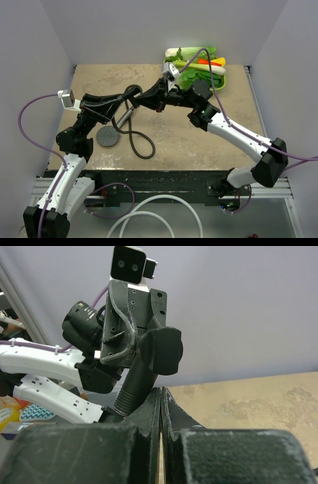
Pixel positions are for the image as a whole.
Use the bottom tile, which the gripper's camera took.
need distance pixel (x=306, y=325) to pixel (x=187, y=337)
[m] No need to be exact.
0.39 metres or so.
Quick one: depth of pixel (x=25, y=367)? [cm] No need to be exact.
Looks like 38 centimetres.
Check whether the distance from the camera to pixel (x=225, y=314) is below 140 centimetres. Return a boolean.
True
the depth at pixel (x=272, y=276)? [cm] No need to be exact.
Approximately 55 centimetres.
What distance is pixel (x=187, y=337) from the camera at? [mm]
Pixel (x=187, y=337) sits about 676 millimetres away.
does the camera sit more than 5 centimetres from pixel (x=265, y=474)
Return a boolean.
False
